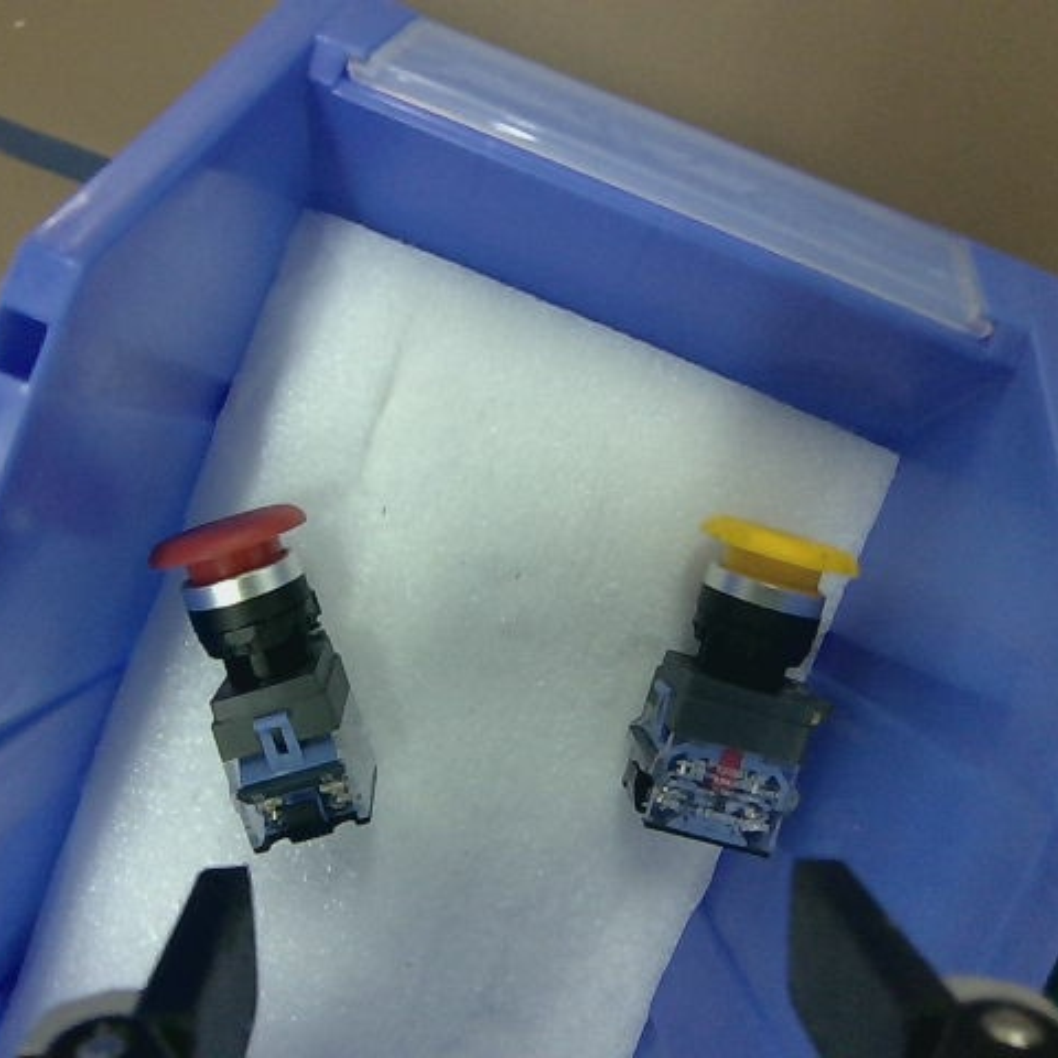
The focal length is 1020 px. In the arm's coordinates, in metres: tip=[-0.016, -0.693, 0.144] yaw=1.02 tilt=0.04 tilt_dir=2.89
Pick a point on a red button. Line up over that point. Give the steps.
Red button: at (265, 673)
Spot straight below the gripper: (487, 717)
Error right in the image ~ -0.054 m
Error up in the image ~ 0.019 m
Image right, in the arm's axes = (cos(yaw), sin(yaw)) = (cos(1.02), sin(1.02)) = (0.523, 0.852)
Image up, in the arm's axes = (-sin(yaw), cos(yaw)) = (-0.852, 0.523)
Move = error right * image right + error up * image up = -0.054 * (0.523, 0.852) + 0.019 * (-0.852, 0.523) = (-0.044, -0.036) m
Target = tip + move = (-0.016, -0.693) + (-0.044, -0.036) = (-0.060, -0.729) m
Distance to move = sqrt((-0.044)**2 + (-0.036)**2) = 0.057 m
Lined up to begin with (within 0.02 m)? 0.057 >= 0.02, so no
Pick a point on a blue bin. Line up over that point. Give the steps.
Blue bin: at (14, 574)
Spot straight below the gripper: (487, 717)
Error right in the image ~ -0.089 m
Error up in the image ~ 0.049 m
Image right, in the arm's axes = (cos(yaw), sin(yaw)) = (cos(1.02), sin(1.02)) = (0.523, 0.852)
Image up, in the arm's axes = (-sin(yaw), cos(yaw)) = (-0.852, 0.523)
Move = error right * image right + error up * image up = -0.089 * (0.523, 0.852) + 0.049 * (-0.852, 0.523) = (-0.088, -0.050) m
Target = tip + move = (-0.016, -0.693) + (-0.088, -0.050) = (-0.104, -0.743) m
Distance to move = sqrt((-0.088)**2 + (-0.050)**2) = 0.101 m
Lined up to begin with (within 0.02 m)? 0.101 >= 0.02, so no
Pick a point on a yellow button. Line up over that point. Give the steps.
Yellow button: at (743, 695)
Spot straight below the gripper: (487, 717)
Error right in the image ~ 0.061 m
Error up in the image ~ 0.012 m
Image right, in the arm's axes = (cos(yaw), sin(yaw)) = (cos(1.02), sin(1.02)) = (0.523, 0.852)
Image up, in the arm's axes = (-sin(yaw), cos(yaw)) = (-0.852, 0.523)
Move = error right * image right + error up * image up = 0.061 * (0.523, 0.852) + 0.012 * (-0.852, 0.523) = (0.022, 0.058) m
Target = tip + move = (-0.016, -0.693) + (0.022, 0.058) = (0.006, -0.635) m
Distance to move = sqrt(0.022**2 + 0.058**2) = 0.062 m
Lined up to begin with (within 0.02 m)? 0.062 >= 0.02, so no
